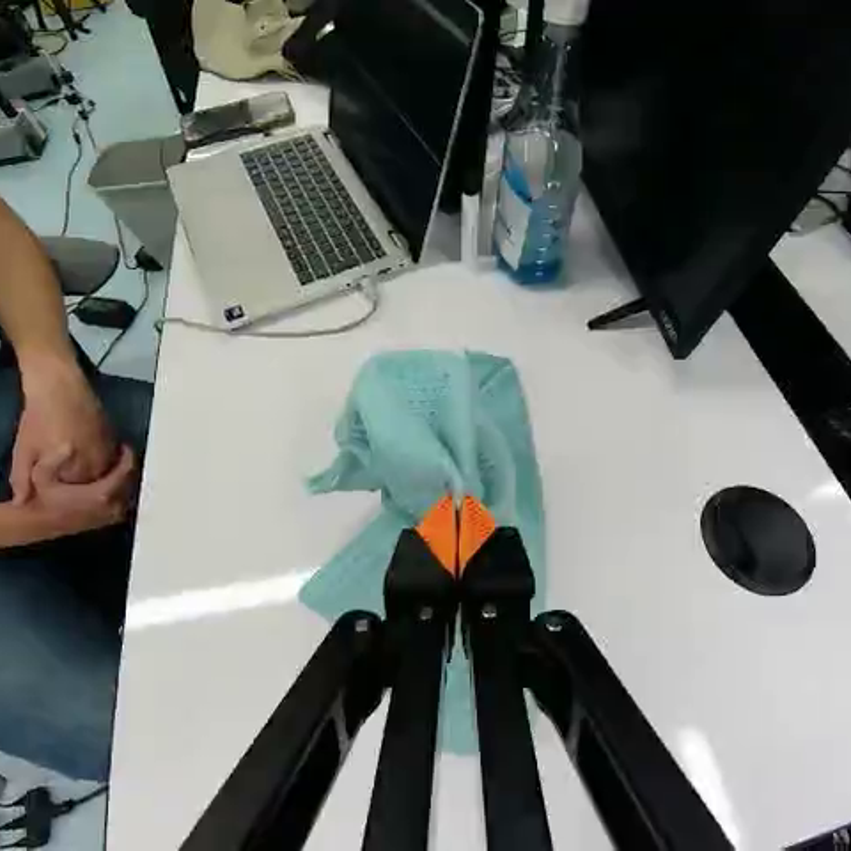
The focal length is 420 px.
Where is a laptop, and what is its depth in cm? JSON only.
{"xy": [298, 202], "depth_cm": 52.1}
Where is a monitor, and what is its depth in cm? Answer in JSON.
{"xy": [722, 144], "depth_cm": 28.8}
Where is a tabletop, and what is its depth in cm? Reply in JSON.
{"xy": [263, 694], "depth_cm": 29.8}
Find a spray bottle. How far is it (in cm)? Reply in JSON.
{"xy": [539, 187], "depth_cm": 38.2}
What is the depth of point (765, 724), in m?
0.293
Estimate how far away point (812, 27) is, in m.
0.211
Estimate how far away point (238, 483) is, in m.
0.370
